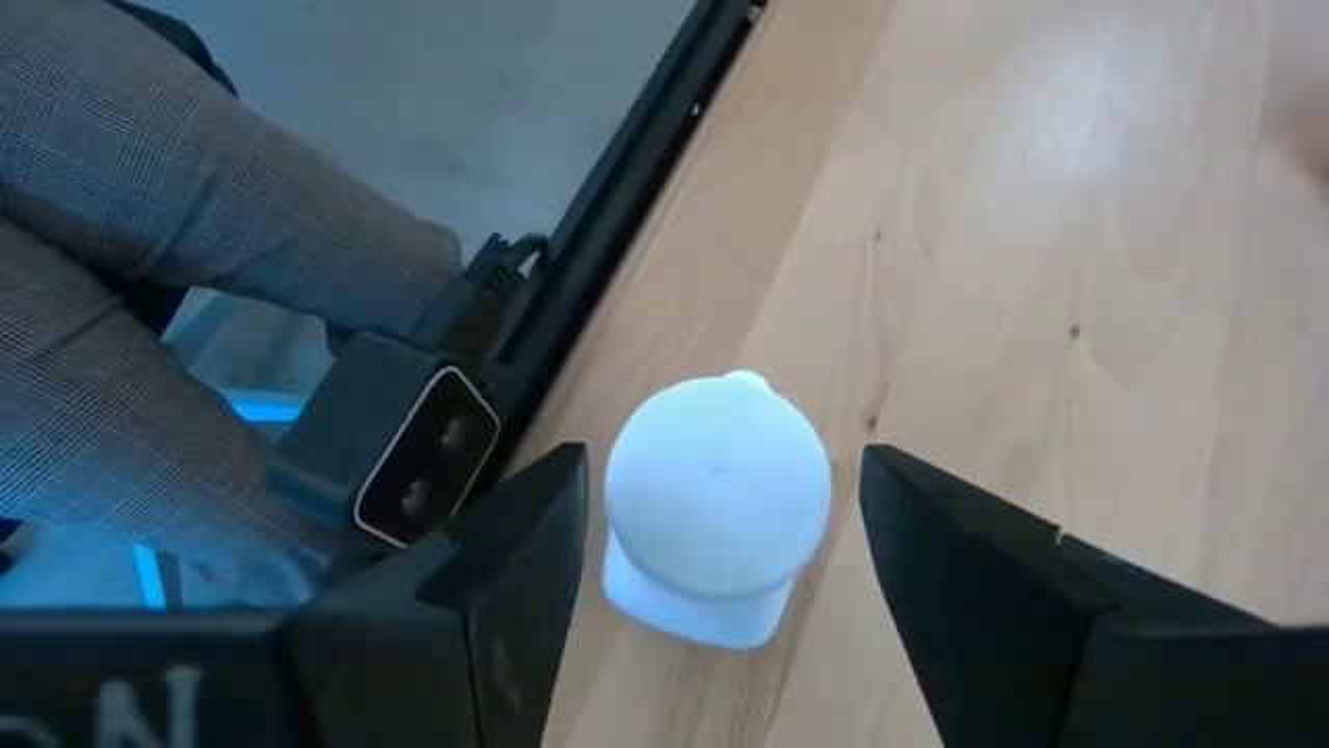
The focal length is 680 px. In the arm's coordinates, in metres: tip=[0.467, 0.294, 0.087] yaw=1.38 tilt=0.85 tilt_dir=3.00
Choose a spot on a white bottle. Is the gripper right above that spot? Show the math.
White bottle: pixel (717, 474)
Where the gripper would land: (725, 504)
Offset right in the picture ≈ -0.001 m
Offset up in the picture ≈ 0.006 m
Picture right, in the arm's axes = (cos(yaw), sin(yaw)) = (cos(1.38), sin(1.38)) = (0.190, 0.982)
Picture up, in the arm's axes = (-sin(yaw), cos(yaw)) = (-0.982, 0.190)
Move = offset right × picture right + offset up × picture up = -0.001 × (0.190, 0.982) + 0.006 × (-0.982, 0.190) = (-0.006, 0.000) m
New position = tip + move = (0.467, 0.294) + (-0.006, 0.000) = (0.461, 0.294) m
Length of the move = √((-0.006)² + 0.000²) = 0.006 m
Lined up (within 0.02 m)? 0.006 < 0.02, so yes
